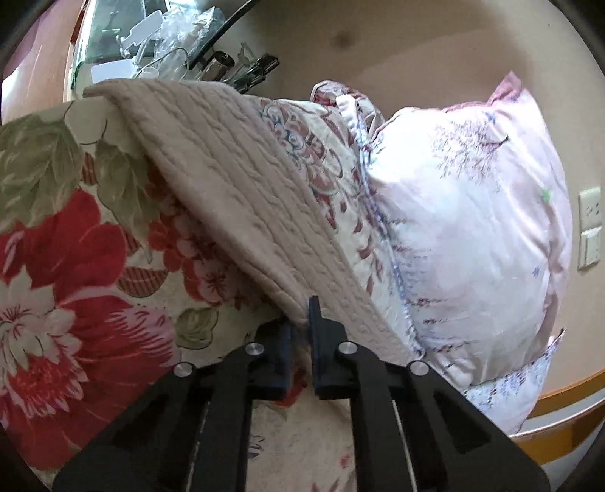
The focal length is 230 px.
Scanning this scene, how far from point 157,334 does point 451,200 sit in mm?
291

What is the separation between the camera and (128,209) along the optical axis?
0.078 metres

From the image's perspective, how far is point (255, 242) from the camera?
0.386 feet

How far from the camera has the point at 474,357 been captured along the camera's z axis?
0.277 m

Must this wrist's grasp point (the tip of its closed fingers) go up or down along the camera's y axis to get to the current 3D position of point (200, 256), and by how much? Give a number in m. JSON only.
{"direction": "up", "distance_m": 0.030}

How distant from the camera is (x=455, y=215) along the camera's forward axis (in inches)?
8.87

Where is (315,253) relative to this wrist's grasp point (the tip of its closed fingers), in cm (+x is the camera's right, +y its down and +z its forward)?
(1.0, -3.0, 2.8)

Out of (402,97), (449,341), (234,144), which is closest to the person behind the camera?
(234,144)

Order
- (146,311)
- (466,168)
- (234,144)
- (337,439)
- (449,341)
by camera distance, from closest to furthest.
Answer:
(146,311), (234,144), (337,439), (466,168), (449,341)

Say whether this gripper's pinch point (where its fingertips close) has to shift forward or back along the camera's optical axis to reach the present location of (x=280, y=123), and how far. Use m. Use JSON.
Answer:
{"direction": "forward", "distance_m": 0.045}

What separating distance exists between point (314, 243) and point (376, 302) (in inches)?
5.12

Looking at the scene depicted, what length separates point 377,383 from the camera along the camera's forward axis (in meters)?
0.062

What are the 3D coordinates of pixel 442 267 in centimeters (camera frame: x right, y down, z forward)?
(17.4, 2.5, 24.9)

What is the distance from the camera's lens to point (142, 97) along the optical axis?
8.0cm

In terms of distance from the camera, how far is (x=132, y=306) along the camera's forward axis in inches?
2.81

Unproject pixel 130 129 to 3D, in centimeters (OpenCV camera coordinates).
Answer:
(-8.3, -5.7, 7.9)

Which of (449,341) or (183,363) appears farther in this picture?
(449,341)

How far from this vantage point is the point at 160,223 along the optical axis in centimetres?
8.9

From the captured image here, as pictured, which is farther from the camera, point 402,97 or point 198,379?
point 402,97

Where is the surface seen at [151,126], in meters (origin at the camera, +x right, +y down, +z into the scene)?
(-0.071, -0.057, 0.083)

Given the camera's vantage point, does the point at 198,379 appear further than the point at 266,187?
No

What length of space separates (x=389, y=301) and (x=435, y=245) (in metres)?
0.093

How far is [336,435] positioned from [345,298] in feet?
0.399

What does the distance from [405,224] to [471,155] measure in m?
0.132

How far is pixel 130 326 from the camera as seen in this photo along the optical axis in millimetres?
69

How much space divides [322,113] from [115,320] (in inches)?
10.66

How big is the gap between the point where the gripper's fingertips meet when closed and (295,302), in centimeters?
1.3
